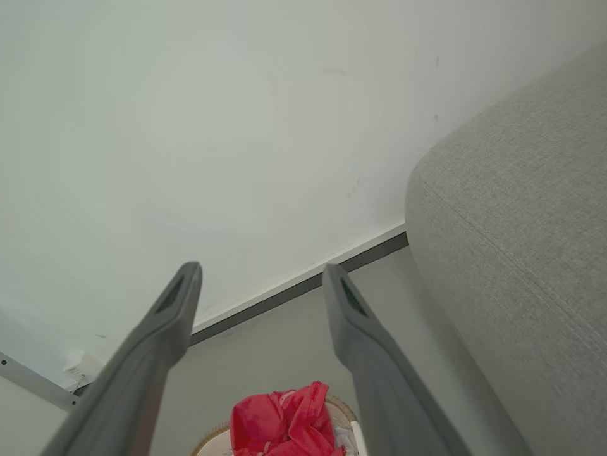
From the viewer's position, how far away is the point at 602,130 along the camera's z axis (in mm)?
256

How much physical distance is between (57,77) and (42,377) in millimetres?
755

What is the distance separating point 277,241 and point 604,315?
599 millimetres

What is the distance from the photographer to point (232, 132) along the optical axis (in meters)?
0.597

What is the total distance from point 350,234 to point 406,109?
282 millimetres

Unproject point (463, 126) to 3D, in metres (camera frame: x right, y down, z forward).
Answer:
(0.190, -0.121, 0.400)

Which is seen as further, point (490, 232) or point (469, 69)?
point (469, 69)

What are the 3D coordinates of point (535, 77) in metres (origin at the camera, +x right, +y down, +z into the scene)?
(0.421, -0.273, 0.612)

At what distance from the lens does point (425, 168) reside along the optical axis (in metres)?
0.395

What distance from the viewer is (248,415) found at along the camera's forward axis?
0.426 m

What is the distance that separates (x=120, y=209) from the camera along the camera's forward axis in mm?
648

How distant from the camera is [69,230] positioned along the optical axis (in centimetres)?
65.8

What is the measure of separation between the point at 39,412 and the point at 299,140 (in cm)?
95.4

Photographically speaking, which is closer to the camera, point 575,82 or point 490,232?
point 490,232

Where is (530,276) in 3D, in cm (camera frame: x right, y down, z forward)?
(16.2, 3.5, 23.4)

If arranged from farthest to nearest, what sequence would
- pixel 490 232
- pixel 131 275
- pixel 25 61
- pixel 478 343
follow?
pixel 131 275 > pixel 25 61 > pixel 478 343 > pixel 490 232

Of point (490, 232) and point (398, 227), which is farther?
point (398, 227)

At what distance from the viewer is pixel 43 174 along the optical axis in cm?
58.6

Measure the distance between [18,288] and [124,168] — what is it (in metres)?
0.503

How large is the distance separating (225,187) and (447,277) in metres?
0.467

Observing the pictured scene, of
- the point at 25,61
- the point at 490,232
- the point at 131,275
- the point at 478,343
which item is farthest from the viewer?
the point at 131,275

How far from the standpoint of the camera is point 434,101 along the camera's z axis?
2.016ft

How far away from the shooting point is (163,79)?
0.535m
